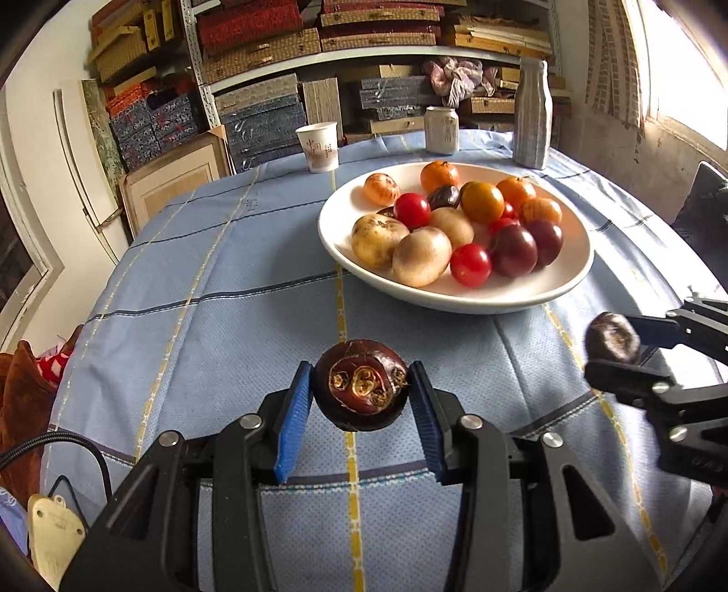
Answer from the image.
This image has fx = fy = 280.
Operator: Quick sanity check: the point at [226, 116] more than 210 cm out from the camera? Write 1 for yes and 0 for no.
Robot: 0
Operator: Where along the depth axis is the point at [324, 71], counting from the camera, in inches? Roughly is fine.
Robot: 40 in
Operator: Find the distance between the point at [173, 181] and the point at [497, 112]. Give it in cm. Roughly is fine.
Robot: 158 cm
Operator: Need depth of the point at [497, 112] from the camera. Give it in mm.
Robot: 1005 mm
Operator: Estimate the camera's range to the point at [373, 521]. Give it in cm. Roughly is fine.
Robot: 10 cm
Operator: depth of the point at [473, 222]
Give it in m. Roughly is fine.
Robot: 0.22 m
